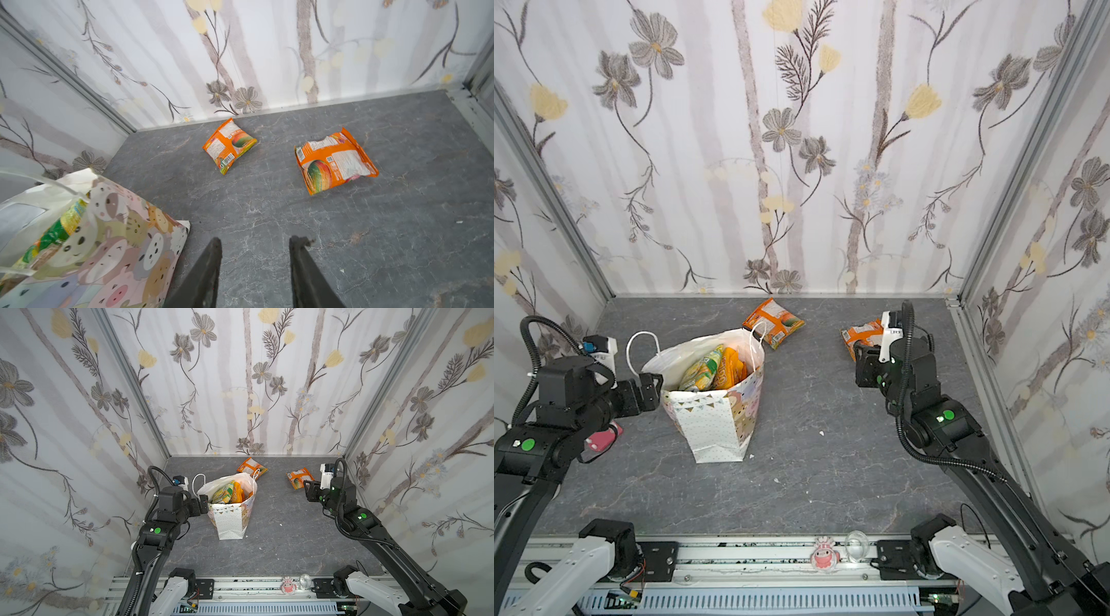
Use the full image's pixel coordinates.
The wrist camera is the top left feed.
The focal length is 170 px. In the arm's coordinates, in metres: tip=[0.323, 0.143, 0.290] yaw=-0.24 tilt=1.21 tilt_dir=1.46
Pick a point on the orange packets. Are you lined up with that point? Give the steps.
Orange packets: at (229, 145)
Where the gripper would land if lowered straight down: (307, 290)
Offset right in the picture ≈ -0.148 m
Offset up in the picture ≈ 0.316 m
Picture right, in the arm's axes = (cos(yaw), sin(yaw)) = (cos(-0.24), sin(-0.24)) = (0.971, -0.238)
Picture up, in the arm's axes = (-sin(yaw), cos(yaw)) = (0.238, 0.971)
Move = offset right · picture right + offset up · picture up = -0.148 · (0.971, -0.238) + 0.316 · (0.238, 0.971) = (-0.069, 0.342) m
Goal = tip + move = (0.323, 0.143) + (-0.069, 0.342) = (0.254, 0.485) m
Distance to move = √((-0.069)² + 0.342²) = 0.349 m
Lined up (within 0.02 m)? 0.349 ≥ 0.02, so no
